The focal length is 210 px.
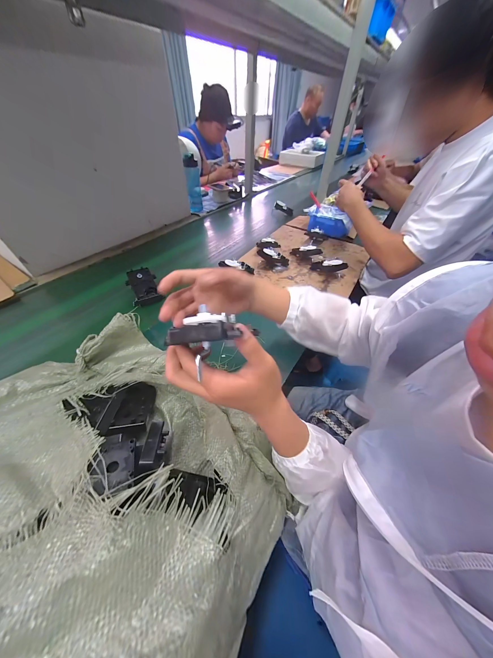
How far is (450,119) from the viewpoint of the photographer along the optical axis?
58.8cm

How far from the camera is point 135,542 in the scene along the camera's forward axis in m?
0.182

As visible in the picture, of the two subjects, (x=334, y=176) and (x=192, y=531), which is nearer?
(x=192, y=531)

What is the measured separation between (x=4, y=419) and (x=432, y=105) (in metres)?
1.163

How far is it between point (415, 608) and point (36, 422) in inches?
16.15

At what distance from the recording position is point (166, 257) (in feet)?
2.520

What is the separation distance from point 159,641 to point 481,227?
1009 millimetres

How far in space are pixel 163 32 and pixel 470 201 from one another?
1024mm

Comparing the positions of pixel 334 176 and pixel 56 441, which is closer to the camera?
pixel 56 441

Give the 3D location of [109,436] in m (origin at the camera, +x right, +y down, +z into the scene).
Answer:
(-0.191, 0.150, 0.294)

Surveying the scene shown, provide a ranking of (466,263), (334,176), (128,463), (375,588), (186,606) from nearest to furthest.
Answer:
(375,588) < (186,606) < (128,463) < (466,263) < (334,176)

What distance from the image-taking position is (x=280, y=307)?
38.4cm

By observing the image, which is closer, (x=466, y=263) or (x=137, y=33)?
(x=466, y=263)

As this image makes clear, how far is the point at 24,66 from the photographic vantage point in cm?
61.7

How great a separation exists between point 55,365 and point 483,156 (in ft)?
3.277

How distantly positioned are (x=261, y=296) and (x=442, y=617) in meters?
0.333

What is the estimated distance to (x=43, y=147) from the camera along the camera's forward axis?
0.828 m

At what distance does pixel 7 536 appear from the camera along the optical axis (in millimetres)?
179

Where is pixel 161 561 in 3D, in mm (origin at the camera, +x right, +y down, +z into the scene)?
(-76, 206, 187)

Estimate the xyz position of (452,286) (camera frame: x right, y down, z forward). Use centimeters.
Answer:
(26.6, -5.5, 27.3)

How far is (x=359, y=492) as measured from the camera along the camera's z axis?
0.207m

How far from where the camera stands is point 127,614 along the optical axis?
16.7 centimetres

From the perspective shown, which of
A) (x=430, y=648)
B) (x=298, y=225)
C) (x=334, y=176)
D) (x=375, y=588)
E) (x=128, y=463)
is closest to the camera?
(x=430, y=648)
